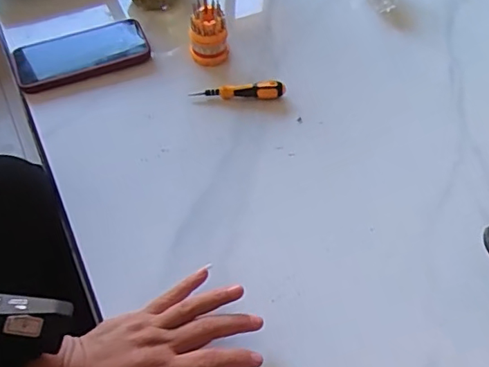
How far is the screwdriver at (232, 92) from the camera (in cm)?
63.0
